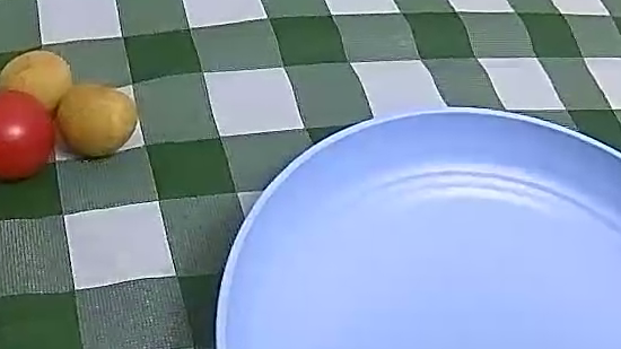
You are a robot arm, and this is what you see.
1. Which side edge, left or right, could the small yellow-brown fruit near (94, 114) reach only after the longer sideways trip?
a: right b: left
a
2. Which side of the frame, right or left, holds the small yellow-brown fruit near (94, 114)?
a: left b: right
a
